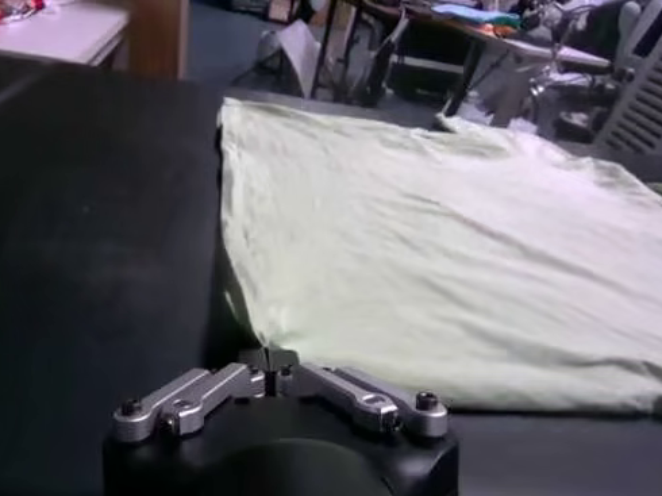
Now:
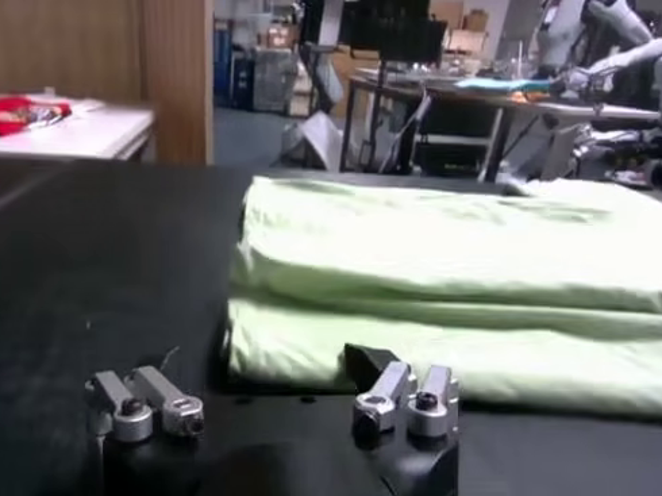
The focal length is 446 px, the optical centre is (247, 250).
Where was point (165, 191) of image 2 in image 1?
[141, 103]
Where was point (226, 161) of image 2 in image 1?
[199, 67]
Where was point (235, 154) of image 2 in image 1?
[209, 59]
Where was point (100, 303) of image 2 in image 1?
[92, 195]
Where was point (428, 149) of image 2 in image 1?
[403, 71]
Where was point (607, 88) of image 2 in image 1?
[580, 27]
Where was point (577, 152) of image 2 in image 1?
[534, 91]
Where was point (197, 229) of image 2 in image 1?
[169, 141]
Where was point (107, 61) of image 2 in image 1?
out of view
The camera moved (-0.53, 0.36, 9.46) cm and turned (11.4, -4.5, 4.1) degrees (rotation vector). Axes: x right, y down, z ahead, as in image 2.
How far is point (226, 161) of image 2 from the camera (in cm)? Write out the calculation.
Same point in image 1: (199, 67)
Lens distortion: small
With the camera's turn undone = (199, 67) rotated by (-11.4, 4.5, -4.1) degrees = (227, 167)
Shift in y = 167 − 161 = 6 px, too small to triangulate
Depth ≈ 379.2 cm
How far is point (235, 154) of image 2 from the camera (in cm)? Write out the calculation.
Same point in image 1: (209, 59)
Lens distortion: small
With the camera's turn undone = (209, 59) rotated by (-11.4, 4.5, -4.1) degrees = (236, 159)
Shift in y = 159 − 154 = 5 px, too small to triangulate
Depth ≈ 400.4 cm
